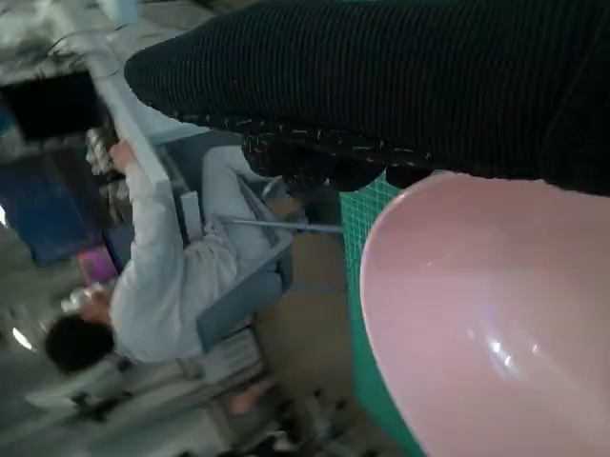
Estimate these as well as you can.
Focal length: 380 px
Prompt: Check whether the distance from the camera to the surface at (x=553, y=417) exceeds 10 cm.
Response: yes

